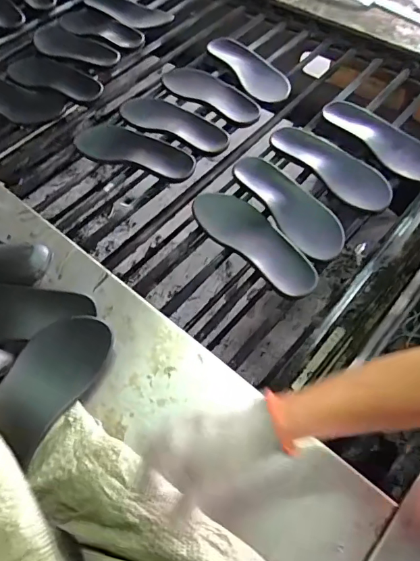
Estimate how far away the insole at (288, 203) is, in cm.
73.5
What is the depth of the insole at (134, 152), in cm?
83.7
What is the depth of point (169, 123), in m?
0.874
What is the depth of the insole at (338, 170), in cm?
78.2
